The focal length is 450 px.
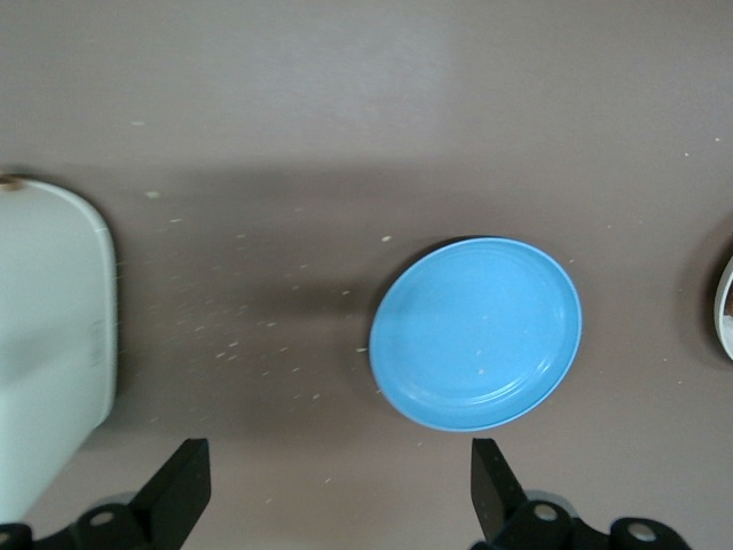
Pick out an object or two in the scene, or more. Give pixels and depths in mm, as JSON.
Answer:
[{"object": "white container", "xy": [46, 344], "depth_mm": 284}]

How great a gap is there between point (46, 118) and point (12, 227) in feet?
0.370

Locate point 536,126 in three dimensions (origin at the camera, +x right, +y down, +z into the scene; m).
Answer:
(0.140, -0.129, 0.372)

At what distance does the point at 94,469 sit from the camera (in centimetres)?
44.6

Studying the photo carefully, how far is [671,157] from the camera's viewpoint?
0.392 m

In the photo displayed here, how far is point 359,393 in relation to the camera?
1.460ft

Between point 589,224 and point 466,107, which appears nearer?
point 466,107

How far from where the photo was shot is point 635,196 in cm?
40.1

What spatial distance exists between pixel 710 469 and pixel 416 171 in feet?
1.672

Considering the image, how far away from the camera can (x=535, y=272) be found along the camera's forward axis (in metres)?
0.406

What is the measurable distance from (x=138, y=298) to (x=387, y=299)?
8.67 inches

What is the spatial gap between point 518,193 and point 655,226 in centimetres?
14.2

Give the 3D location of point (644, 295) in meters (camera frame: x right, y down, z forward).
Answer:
(0.272, 0.015, 0.438)

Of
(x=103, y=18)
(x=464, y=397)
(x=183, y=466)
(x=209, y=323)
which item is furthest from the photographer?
(x=464, y=397)

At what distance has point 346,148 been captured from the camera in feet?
1.195

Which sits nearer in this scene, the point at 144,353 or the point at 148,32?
the point at 148,32

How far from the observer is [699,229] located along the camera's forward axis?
0.419 metres

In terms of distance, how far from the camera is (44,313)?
278 millimetres
